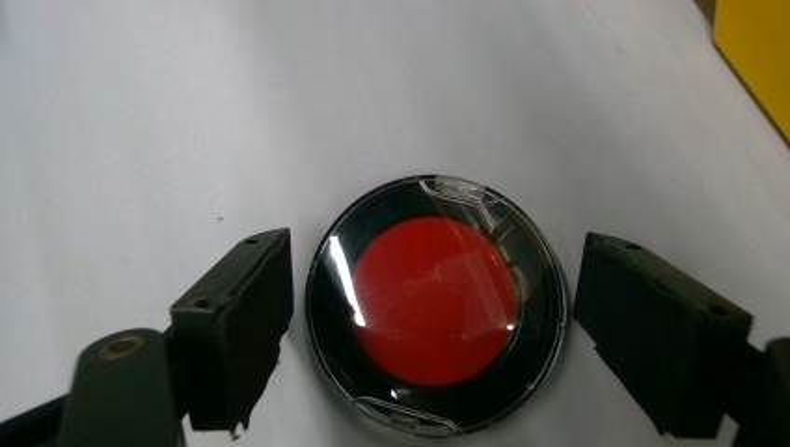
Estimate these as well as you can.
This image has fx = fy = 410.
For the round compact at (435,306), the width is 0.062 meters.
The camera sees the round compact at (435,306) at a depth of 0.098 meters.
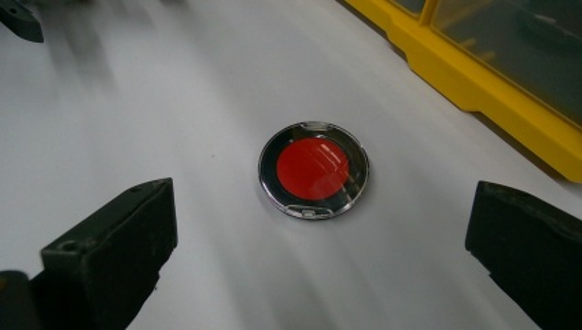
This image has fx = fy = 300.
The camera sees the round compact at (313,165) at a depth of 0.171 meters.
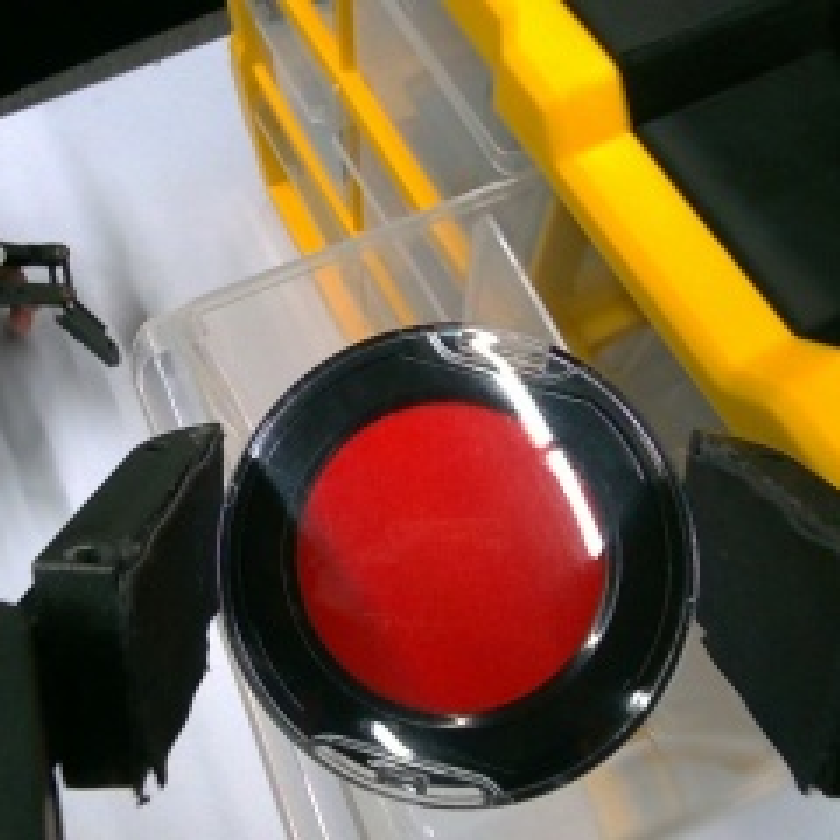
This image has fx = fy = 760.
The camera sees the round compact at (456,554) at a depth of 0.081 meters.
